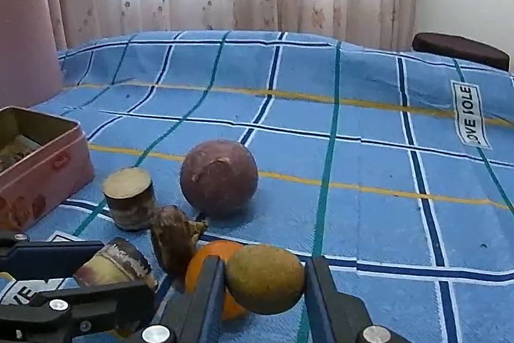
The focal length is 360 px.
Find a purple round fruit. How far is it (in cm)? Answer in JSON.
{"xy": [220, 170], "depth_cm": 21.2}
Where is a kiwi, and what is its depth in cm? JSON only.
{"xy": [265, 281], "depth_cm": 10.8}
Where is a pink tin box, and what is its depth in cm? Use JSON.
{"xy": [55, 168], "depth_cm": 23.7}
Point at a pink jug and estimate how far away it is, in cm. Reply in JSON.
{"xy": [6, 2], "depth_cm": 35.9}
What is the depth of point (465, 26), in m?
1.999
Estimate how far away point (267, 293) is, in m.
0.108
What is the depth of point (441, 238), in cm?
20.7
